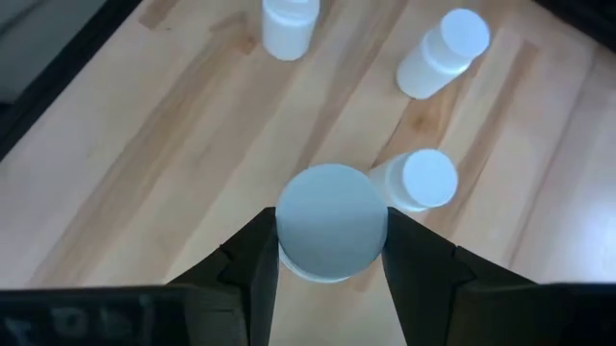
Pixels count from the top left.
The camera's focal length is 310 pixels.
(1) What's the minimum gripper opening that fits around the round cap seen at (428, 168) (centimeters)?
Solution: 3.5 centimeters
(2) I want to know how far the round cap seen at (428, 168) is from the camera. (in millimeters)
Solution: 189 millimeters
